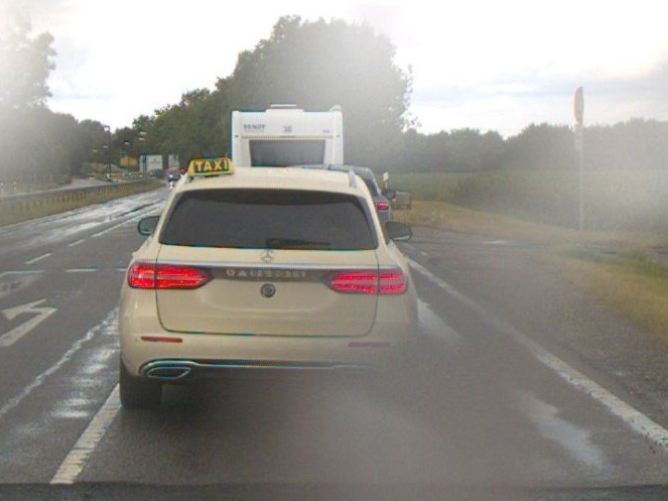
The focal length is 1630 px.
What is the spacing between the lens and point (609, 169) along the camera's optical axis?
58.4m

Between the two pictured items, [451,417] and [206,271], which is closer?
[206,271]

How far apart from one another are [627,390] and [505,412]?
5.15 feet

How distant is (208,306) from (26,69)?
6834 centimetres

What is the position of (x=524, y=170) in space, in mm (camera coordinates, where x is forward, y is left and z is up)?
(75179, -8744, 3506)

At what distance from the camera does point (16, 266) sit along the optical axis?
25.6 m

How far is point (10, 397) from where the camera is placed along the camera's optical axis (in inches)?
427

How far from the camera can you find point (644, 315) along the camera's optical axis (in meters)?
18.1

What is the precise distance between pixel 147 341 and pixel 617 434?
9.14ft

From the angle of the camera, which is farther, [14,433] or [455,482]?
[14,433]

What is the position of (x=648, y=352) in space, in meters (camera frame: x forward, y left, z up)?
(14.59, -2.79, -0.86)

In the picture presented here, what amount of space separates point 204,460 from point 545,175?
61769 mm

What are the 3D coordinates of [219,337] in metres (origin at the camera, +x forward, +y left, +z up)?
(9.14, 0.64, -0.46)

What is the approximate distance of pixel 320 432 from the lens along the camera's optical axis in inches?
362

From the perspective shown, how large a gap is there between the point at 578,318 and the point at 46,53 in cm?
5814

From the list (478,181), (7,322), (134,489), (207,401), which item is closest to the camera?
(134,489)

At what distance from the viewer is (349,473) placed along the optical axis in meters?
8.29

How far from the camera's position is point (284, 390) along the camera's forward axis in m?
9.23

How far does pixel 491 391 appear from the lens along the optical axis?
11.3 meters

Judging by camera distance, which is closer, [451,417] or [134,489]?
[134,489]

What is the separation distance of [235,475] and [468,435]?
176 centimetres

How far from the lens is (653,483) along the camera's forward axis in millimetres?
7968

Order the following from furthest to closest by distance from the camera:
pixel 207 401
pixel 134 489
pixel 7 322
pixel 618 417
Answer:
pixel 7 322 > pixel 618 417 > pixel 207 401 > pixel 134 489
